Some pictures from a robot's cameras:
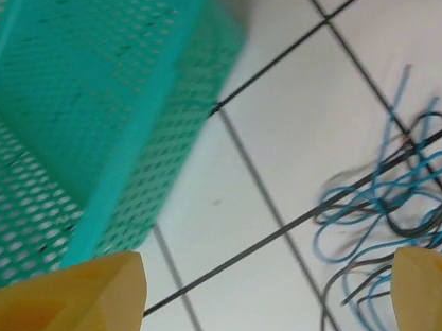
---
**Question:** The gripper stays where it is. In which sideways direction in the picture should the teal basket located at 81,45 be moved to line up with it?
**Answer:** right

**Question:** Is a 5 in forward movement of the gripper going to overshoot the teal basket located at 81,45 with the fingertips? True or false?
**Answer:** false

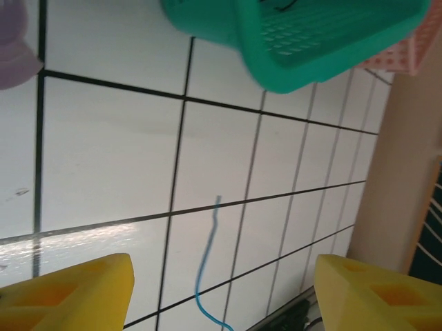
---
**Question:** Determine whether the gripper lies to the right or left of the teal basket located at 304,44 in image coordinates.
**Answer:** left

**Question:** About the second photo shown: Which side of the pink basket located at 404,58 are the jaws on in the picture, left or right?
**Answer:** left

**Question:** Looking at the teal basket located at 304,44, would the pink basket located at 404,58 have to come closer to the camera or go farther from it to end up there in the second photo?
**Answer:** closer

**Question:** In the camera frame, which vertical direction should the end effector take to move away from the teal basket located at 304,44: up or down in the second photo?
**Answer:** down

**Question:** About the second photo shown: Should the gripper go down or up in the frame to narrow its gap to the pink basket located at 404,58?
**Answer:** up

